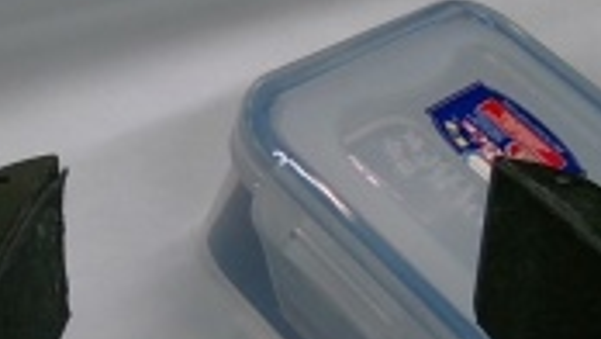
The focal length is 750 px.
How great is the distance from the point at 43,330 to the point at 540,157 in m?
0.14

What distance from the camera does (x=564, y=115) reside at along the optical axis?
0.721 ft

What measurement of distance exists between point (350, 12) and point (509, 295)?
22.9 cm

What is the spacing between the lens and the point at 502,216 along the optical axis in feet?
0.34

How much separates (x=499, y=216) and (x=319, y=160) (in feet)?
0.20

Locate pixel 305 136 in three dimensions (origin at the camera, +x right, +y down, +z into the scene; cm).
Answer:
(0.1, -0.7, 16.7)

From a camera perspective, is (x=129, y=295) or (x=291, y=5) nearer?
(x=129, y=295)

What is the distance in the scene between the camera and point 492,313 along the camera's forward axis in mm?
109

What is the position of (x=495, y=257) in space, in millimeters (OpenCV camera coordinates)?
(27, 12, 108)

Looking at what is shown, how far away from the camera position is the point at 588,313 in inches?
3.35

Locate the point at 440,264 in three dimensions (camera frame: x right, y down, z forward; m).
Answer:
(0.028, 0.020, 0.157)

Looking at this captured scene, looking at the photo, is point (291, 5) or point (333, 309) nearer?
point (333, 309)

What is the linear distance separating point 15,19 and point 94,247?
0.292ft

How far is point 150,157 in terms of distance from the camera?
0.22m

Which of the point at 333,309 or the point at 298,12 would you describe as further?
the point at 298,12

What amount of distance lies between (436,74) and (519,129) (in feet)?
0.08

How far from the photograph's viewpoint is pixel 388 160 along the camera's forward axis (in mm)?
173

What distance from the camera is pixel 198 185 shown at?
218 mm

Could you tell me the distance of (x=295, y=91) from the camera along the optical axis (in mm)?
177

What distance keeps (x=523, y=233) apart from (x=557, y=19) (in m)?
0.32

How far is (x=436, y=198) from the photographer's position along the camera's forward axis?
17.0cm
